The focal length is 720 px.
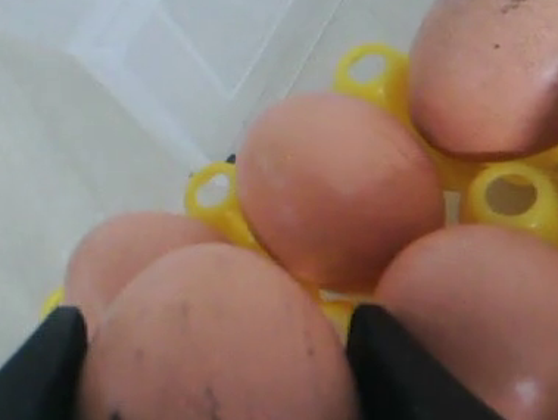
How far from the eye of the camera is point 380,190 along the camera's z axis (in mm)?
148

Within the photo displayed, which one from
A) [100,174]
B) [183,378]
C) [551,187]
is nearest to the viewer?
[183,378]

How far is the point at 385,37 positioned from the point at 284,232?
111 millimetres

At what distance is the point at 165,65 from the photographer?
213 millimetres

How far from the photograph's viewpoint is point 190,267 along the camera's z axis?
103 millimetres

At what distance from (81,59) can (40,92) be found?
105 millimetres

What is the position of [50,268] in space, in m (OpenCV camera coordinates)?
(-0.079, 0.020, 0.247)

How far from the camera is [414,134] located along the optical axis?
0.164 meters

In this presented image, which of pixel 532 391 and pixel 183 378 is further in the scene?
pixel 532 391

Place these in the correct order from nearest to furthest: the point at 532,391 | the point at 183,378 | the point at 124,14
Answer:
the point at 183,378, the point at 532,391, the point at 124,14

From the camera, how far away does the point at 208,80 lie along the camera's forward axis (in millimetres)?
237

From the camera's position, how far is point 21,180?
0.886 ft

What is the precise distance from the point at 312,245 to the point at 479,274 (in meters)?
0.038

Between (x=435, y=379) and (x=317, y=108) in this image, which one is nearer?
(x=435, y=379)

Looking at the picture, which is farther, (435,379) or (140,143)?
(140,143)

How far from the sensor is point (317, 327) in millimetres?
101

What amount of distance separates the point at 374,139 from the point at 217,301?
0.065m

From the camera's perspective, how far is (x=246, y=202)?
15.8cm

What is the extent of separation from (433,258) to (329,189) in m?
0.029

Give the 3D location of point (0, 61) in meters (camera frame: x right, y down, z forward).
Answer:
(-0.121, -0.064, 0.305)

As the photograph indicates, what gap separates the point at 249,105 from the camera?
0.247 metres

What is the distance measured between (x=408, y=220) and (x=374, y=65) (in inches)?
2.02

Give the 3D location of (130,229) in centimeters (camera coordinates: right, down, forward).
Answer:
(-3.3, 0.4, 15.9)
